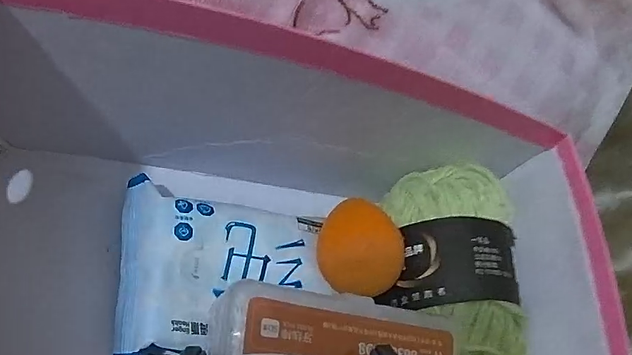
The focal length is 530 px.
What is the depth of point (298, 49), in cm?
18.5
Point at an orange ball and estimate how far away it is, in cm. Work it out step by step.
Pixel: (361, 255)
Edge pixels: (315, 247), (404, 247)
Size in the image = 404 - 315 = 89 px
Physical size: about 4.0 cm
Distance from the camera = focal length * physical size / size in the image = 530 * 4.0 / 89 = 23.8 cm
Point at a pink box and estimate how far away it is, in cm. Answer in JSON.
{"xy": [264, 33], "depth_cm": 17.7}
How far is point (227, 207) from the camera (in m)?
0.235
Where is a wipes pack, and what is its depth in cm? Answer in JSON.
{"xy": [179, 273], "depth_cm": 21.3}
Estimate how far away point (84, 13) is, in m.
0.156
